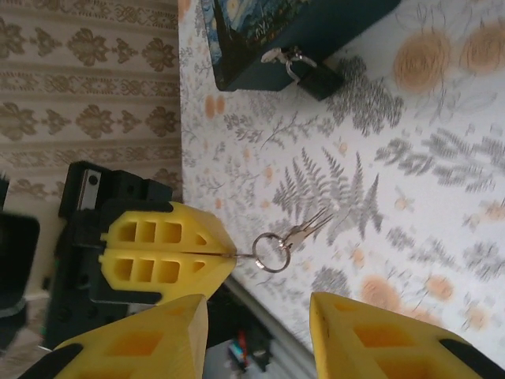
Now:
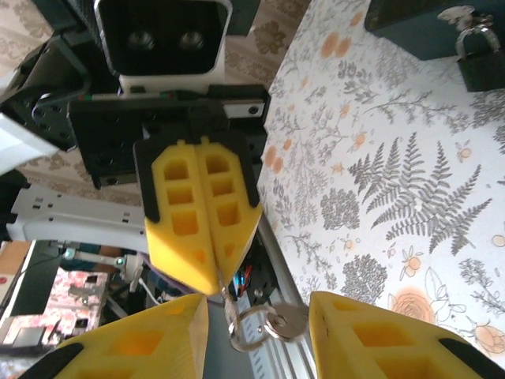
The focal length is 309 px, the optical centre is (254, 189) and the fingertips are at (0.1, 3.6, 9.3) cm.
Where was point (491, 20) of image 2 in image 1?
[299, 49]
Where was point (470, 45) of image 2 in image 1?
[298, 70]
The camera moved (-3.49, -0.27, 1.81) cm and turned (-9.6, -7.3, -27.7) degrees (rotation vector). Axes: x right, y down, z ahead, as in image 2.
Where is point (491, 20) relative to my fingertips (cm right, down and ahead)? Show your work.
Match in image 1: (299, 49)
Lens distortion: small
With the camera's turn undone = (299, 49) rotated by (9.6, 7.3, 27.7) degrees = (427, 29)
Disparity in x = 427 - 491 = -64 px
Pixels from centre = 427 - 254 = 173 px
Depth = (focal length × move right - pixels from centre × move ahead) / disparity = (309 × (-3.49) - 173 × 1.81) / (-64) = (-1078.41 - 313.13) / (-64) = -1391.54 / (-64) = 21.7 cm
Right of the camera ≈ 16.8 cm
Down from the camera ≈ -12.0 cm
From the fingertips = (right, down, depth) - fingertips = (16.8, -12.0, 21.7) - (0.1, 3.6, 9.3) = (16.7, -15.6, 12.4) cm
Between the fingers? no
